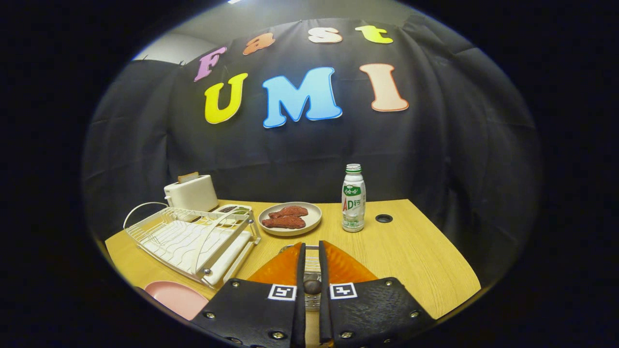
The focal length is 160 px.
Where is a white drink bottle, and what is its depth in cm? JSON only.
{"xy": [353, 198], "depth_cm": 35.1}
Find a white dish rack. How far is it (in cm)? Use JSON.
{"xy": [193, 237], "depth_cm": 32.2}
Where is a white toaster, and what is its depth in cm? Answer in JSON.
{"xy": [191, 192], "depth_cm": 45.3}
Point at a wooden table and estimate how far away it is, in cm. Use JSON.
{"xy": [416, 261], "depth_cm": 22.0}
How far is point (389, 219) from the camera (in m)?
0.408
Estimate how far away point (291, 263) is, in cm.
9.9
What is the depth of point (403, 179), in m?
0.560
